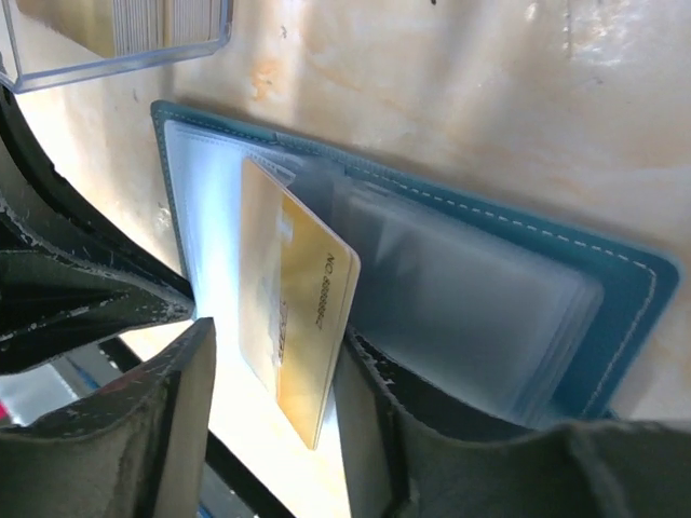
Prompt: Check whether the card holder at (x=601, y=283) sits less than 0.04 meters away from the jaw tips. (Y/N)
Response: N

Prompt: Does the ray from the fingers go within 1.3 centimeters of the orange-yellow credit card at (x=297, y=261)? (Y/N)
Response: N

